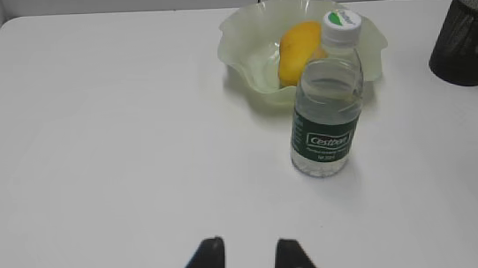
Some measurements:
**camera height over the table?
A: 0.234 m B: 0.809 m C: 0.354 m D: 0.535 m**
C

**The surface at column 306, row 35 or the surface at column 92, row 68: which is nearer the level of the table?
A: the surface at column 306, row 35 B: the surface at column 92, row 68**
B

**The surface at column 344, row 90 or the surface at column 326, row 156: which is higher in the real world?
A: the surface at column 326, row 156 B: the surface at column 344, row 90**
B

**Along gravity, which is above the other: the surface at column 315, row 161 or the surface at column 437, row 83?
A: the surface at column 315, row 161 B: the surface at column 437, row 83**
A

